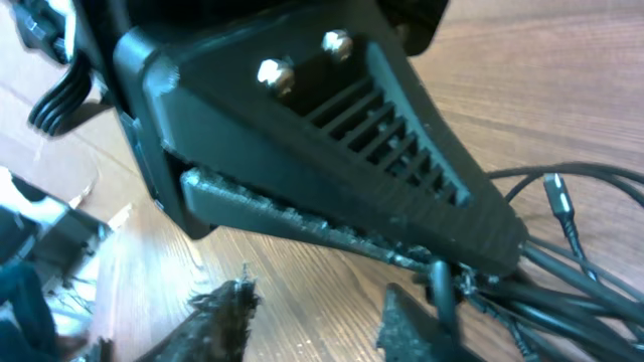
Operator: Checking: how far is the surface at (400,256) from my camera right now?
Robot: The camera is 7.3 centimetres from the surface at (400,256).
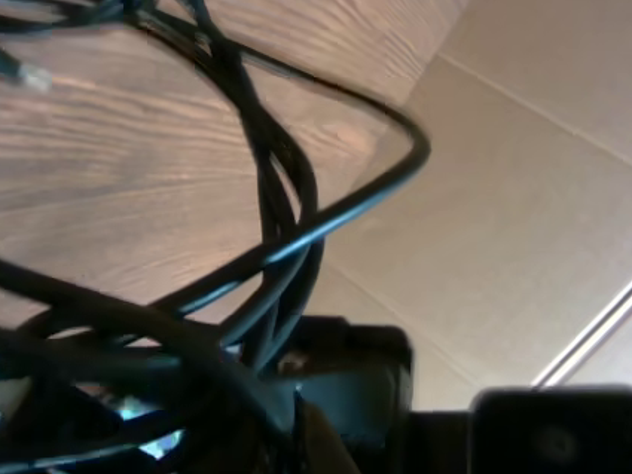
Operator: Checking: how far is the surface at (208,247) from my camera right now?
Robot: The camera is 53.1 centimetres from the surface at (208,247).
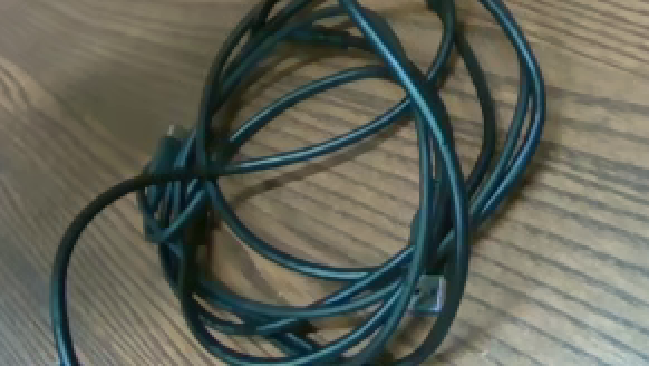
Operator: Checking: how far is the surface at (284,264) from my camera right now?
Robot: The camera is 27.2 centimetres from the surface at (284,264).
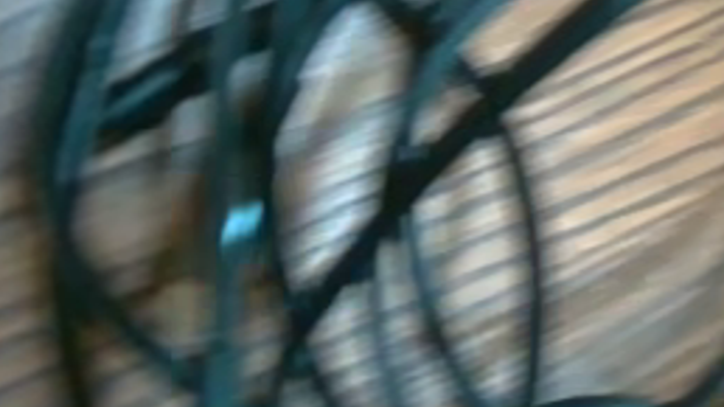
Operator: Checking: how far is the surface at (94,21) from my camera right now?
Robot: The camera is 15.3 centimetres from the surface at (94,21).
